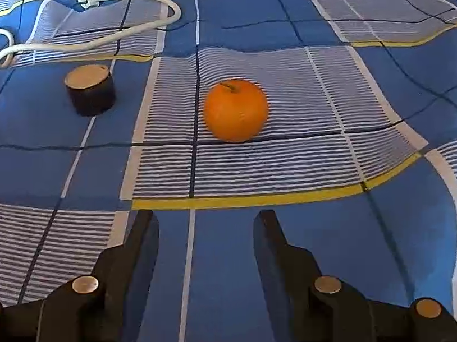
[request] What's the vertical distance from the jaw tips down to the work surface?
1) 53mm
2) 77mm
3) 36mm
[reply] 3
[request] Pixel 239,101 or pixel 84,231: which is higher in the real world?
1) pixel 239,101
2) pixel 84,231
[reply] 1
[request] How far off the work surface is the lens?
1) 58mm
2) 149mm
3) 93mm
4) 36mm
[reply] 2
